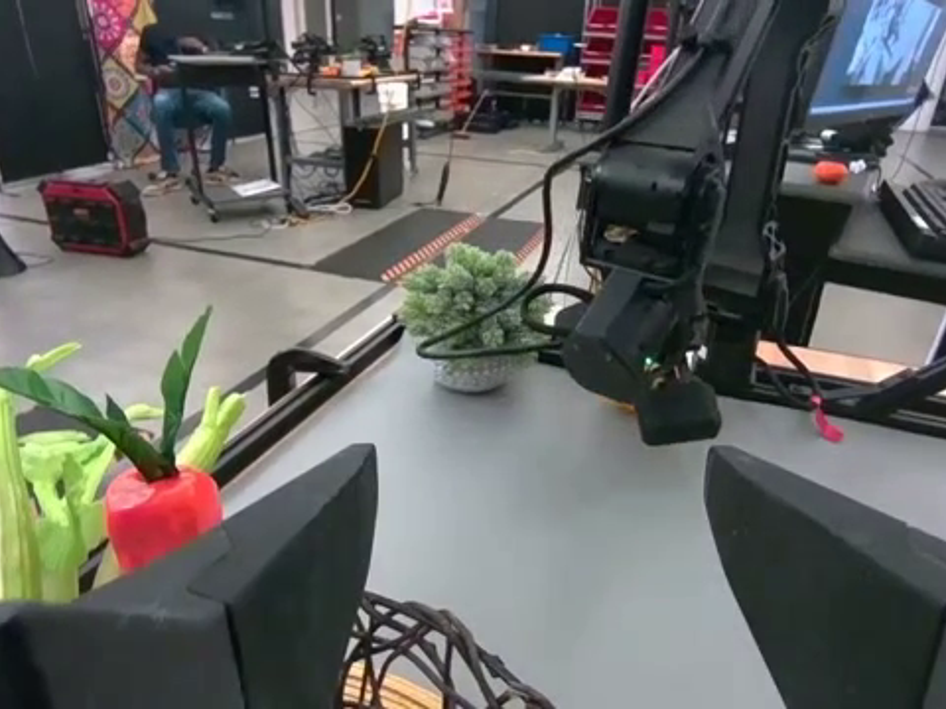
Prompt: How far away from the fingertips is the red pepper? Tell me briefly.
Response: From the fingertips, the distance to the red pepper comes to 7.1 inches.

